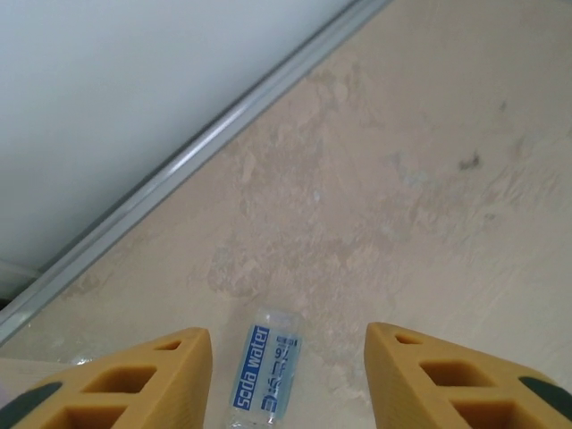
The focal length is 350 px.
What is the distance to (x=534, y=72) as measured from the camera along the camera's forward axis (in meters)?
0.47

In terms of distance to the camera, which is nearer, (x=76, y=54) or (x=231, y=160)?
(x=76, y=54)

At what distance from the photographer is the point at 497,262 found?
1.269 feet

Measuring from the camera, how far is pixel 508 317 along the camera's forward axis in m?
0.36

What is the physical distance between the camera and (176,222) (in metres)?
0.48

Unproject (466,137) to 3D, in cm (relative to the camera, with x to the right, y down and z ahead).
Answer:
(24.0, -9.8, 45.3)

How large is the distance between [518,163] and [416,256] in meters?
0.18

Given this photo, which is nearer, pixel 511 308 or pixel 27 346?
pixel 511 308

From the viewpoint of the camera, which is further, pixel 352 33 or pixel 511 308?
pixel 352 33

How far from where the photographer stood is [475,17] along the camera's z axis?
1.730 ft

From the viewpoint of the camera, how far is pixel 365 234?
0.42 metres

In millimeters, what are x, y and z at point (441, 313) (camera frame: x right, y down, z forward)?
(173, 110, 376)

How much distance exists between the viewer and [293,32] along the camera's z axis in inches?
23.40

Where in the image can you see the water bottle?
(267, 375)

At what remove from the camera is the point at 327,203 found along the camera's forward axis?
0.45 metres

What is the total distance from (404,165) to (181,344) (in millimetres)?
424

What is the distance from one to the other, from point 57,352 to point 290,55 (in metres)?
0.58

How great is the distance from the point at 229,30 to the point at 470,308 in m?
0.48
